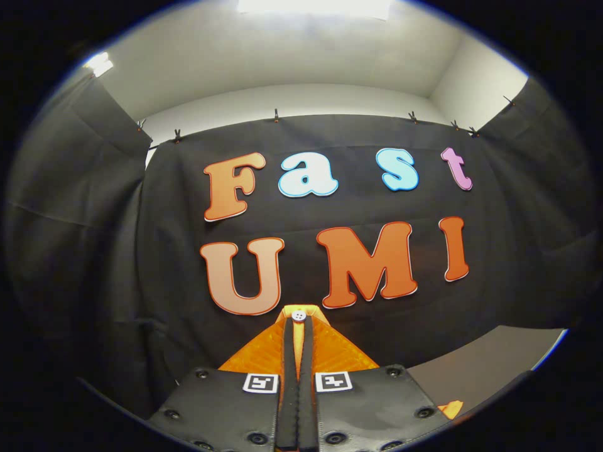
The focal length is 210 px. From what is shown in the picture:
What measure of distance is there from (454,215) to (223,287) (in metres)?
1.04

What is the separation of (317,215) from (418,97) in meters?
2.11

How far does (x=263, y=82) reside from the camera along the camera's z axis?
1.45m

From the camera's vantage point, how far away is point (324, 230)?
0.74 meters

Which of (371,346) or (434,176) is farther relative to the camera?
(434,176)

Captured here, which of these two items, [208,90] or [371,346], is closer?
[371,346]

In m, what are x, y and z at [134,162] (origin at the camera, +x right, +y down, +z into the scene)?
(-0.754, -0.344, 0.655)

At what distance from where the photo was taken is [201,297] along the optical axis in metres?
0.70

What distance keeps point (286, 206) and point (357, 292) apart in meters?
0.45

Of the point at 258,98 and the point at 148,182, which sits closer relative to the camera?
the point at 148,182

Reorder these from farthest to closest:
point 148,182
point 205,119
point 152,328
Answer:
1. point 205,119
2. point 148,182
3. point 152,328

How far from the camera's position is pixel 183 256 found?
0.72 m

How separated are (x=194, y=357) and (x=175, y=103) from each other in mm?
2423

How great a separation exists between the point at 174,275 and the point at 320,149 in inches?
34.63

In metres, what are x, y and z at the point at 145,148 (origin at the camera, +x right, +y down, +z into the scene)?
(-0.776, -0.459, 0.735)

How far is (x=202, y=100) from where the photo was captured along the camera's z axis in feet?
4.76

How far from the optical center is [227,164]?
840 mm

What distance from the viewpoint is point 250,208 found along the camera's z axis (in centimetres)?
78.2

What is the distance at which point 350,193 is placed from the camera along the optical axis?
0.79 metres

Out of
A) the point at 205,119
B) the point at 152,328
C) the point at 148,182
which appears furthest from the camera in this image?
the point at 205,119

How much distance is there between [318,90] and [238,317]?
1.99m

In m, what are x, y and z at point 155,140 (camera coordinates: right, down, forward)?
(-0.855, -0.590, 0.884)

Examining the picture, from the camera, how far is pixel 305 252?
2.356 ft
